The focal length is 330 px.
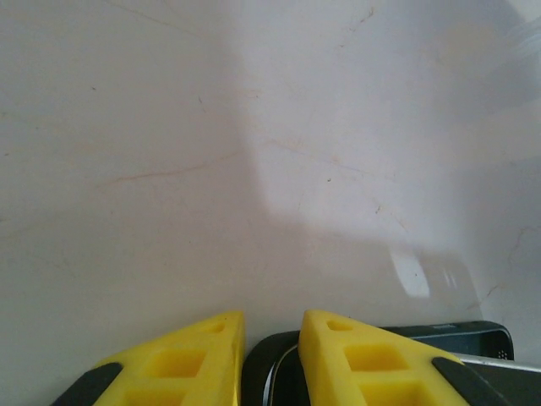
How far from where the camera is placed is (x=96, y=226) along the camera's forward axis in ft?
0.27

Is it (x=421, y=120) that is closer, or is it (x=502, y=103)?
(x=421, y=120)

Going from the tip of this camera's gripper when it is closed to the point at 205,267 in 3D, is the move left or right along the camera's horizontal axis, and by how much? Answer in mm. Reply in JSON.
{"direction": "left", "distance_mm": 20}

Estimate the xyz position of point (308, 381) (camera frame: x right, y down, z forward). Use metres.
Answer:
(0.010, 0.047, 0.087)

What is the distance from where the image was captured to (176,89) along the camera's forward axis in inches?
3.79

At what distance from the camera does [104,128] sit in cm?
8.4

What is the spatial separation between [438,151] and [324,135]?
0.08m

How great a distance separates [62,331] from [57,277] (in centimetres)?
1.2

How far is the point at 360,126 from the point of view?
138mm

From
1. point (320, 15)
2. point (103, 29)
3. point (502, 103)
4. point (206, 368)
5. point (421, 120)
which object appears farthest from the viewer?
point (502, 103)

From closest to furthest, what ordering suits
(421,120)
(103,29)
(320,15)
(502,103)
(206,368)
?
(206,368) < (103,29) < (320,15) < (421,120) < (502,103)

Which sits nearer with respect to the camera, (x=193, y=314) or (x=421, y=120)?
(x=193, y=314)

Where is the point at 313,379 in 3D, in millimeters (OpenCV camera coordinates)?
(10, 43, 81)

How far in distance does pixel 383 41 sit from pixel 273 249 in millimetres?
114

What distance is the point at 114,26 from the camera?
0.09m

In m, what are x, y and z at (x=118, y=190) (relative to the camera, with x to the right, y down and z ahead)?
(-0.039, -0.003, 0.084)

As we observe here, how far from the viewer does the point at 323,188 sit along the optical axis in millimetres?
123

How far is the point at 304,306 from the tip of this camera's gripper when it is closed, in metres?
0.02

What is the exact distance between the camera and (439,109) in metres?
0.17

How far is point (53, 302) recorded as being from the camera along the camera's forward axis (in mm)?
74

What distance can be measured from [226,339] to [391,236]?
0.09 m

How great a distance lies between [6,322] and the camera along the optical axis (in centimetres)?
6.9

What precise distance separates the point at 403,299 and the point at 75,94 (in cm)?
13.7

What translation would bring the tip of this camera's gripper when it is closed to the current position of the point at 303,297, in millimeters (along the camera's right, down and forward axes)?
(9, -3, 18)

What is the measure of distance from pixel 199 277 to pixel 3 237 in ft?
0.15

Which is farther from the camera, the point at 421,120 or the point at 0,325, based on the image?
the point at 421,120

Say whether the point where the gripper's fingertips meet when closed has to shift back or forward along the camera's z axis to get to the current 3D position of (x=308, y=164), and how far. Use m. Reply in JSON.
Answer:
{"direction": "forward", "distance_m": 0.027}
